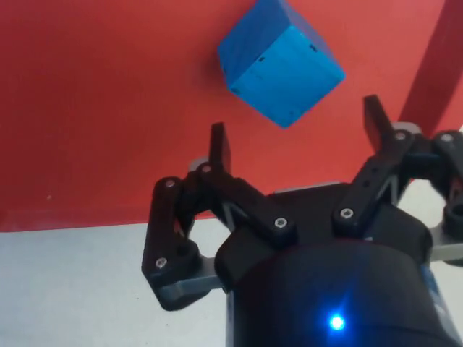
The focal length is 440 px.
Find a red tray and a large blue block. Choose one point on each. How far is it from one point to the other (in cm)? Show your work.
Red tray: at (87, 109), depth ≈ 30.7 cm
Large blue block: at (280, 63), depth ≈ 24.4 cm
Gap across the image ≈ 12.8 cm
Depth gap = 30.7 - 24.4 = 6.3 cm
Total distance = √(gap across the image² + depth gap²) = √(12.8² + 6.3²) = 14.3 cm
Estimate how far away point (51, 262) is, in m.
0.418
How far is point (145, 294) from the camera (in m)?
0.477
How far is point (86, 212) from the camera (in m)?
0.371
